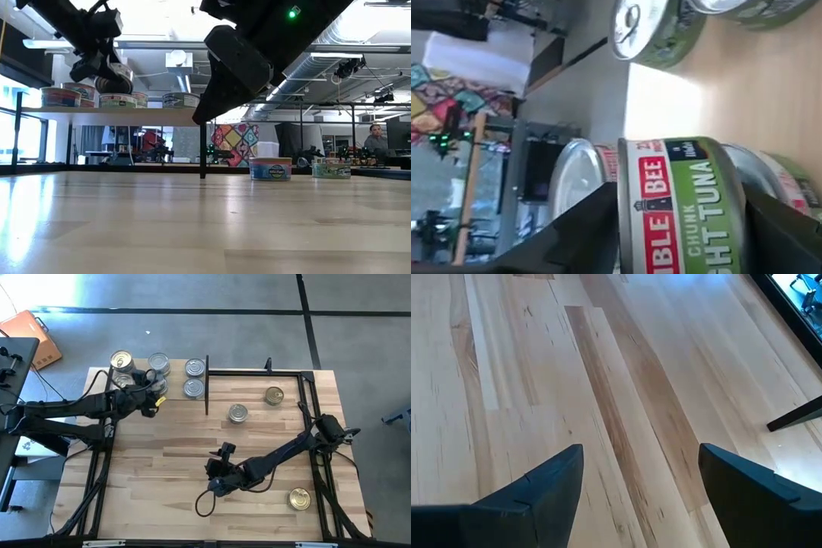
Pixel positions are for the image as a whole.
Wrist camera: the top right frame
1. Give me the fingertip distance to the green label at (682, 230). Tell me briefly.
1.3 inches from the fingertips.
